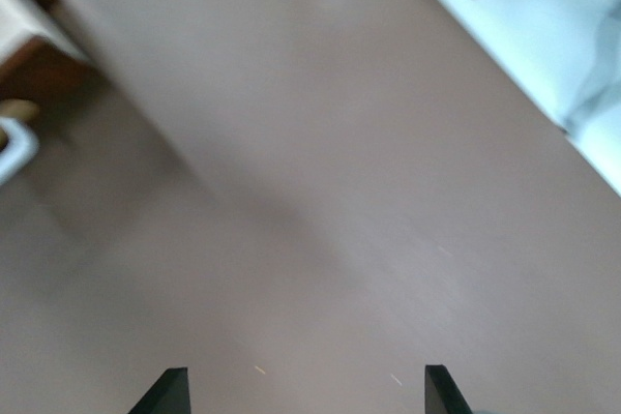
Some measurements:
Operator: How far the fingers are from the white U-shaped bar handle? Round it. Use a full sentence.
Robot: The gap from the gripper tips to the white U-shaped bar handle is around 37 cm.
